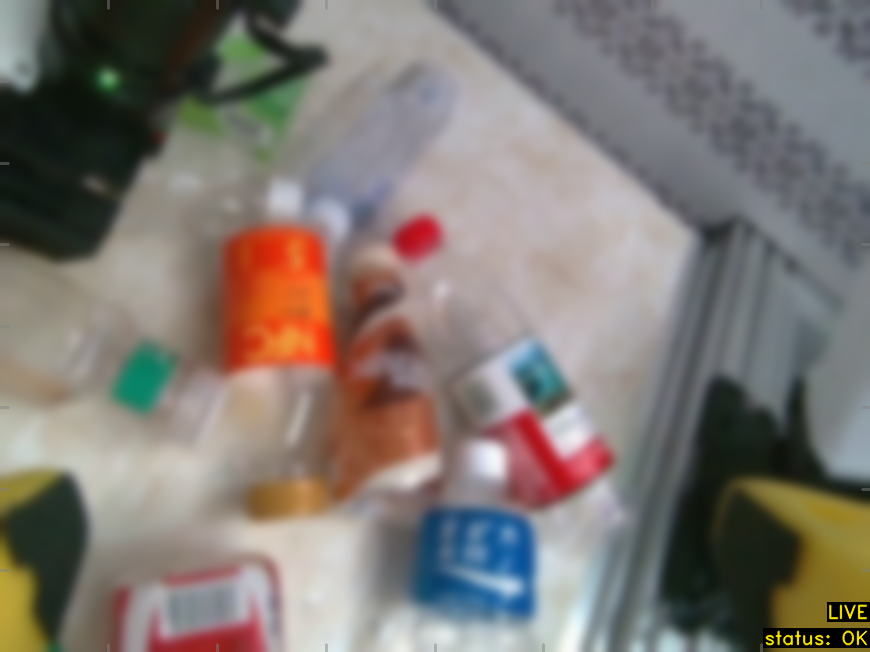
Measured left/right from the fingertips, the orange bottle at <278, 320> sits 62 mm left.
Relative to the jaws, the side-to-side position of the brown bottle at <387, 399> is 6 mm left.
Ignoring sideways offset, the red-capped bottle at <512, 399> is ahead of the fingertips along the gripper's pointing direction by 238 mm.
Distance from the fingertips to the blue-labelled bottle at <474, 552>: 249 mm.
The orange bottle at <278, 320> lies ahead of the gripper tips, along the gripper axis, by 212 mm.
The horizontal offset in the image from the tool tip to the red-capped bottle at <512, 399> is 66 mm right.
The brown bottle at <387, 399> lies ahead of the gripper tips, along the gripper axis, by 203 mm.
